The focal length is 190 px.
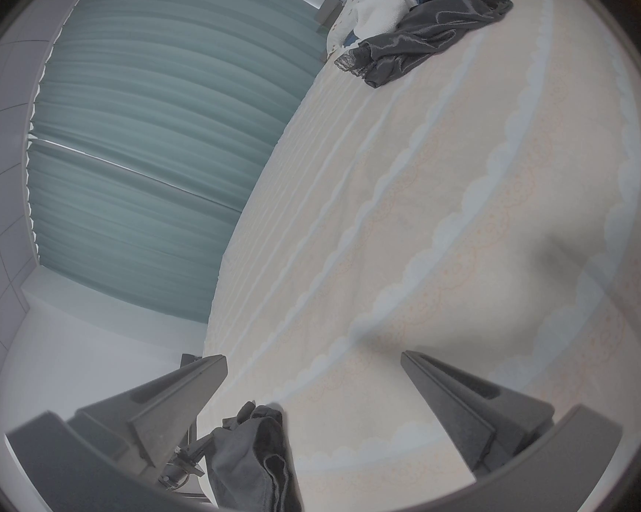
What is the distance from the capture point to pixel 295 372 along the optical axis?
0.564 feet

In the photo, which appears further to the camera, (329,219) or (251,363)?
(251,363)

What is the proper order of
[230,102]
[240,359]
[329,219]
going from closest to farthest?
[329,219], [240,359], [230,102]

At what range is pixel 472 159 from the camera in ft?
0.32

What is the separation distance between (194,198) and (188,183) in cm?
13.0

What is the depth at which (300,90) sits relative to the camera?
3.613ft

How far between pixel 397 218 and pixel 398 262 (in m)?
0.04

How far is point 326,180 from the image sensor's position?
26.0 cm

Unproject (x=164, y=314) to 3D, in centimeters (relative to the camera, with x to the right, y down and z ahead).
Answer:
(-193.5, 71.8, 186.3)

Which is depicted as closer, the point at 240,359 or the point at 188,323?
the point at 240,359

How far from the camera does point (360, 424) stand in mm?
97

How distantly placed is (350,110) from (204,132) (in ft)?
4.46

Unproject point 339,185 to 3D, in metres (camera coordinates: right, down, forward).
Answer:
(0.023, -0.085, 0.226)

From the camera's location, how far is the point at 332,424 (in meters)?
0.11

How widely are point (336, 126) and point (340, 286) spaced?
0.29m

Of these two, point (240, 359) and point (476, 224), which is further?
point (240, 359)

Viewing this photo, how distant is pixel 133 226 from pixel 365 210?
2041 millimetres

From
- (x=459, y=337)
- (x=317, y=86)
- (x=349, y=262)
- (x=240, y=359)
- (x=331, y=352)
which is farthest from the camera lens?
(x=317, y=86)

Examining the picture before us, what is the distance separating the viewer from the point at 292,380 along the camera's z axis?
172 mm

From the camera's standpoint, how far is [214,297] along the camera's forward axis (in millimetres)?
1006

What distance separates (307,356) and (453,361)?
12.9 cm

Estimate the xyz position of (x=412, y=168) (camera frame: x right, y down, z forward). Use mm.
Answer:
(74, -69, 137)

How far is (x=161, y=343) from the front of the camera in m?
1.61
